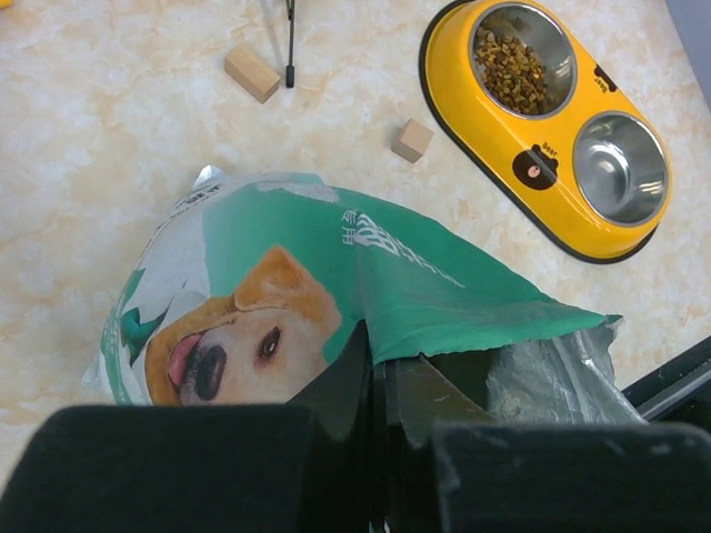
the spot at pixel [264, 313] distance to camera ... 185 millimetres
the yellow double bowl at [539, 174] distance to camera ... 523 millimetres
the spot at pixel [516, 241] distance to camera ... 550 millimetres
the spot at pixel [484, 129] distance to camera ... 524 millimetres
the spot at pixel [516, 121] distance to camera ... 515 millimetres
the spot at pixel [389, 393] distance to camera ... 89 millimetres
